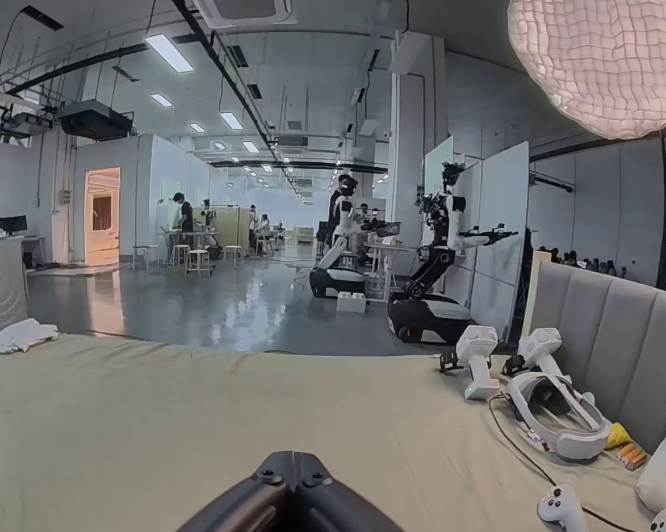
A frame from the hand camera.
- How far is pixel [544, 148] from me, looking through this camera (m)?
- 6.66 meters
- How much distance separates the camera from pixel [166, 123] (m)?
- 6.48 meters
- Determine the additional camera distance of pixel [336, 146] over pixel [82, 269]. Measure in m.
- 2.09 meters
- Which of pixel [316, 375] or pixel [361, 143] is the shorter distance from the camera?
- Pixel [316, 375]
